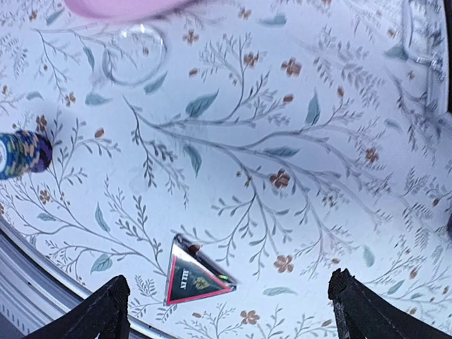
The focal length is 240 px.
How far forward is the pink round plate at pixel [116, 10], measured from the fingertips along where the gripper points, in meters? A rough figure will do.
0.18 meters.

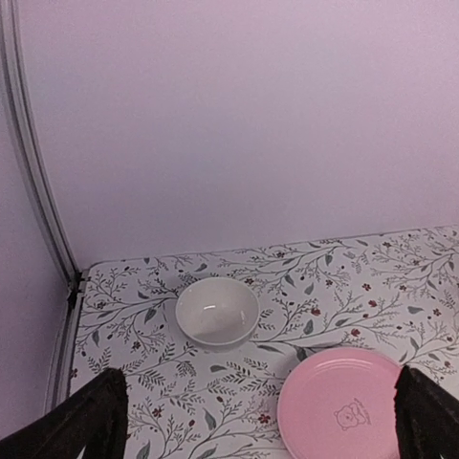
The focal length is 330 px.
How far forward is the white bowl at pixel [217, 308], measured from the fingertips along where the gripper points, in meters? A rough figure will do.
0.31 meters.

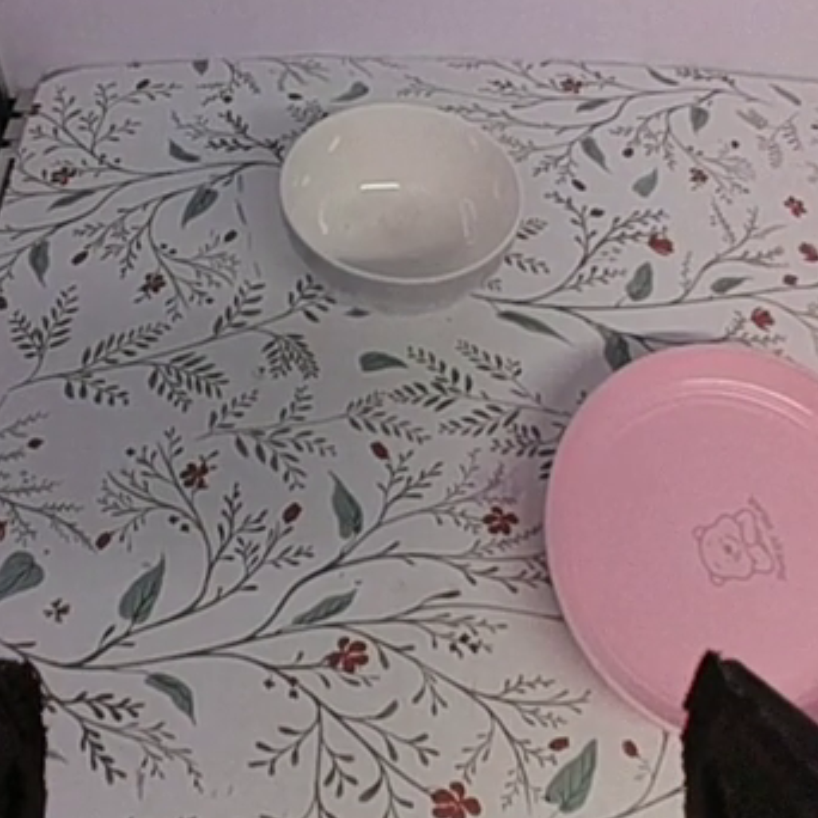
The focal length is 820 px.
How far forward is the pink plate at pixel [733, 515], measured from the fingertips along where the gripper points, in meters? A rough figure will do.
0.21 meters.

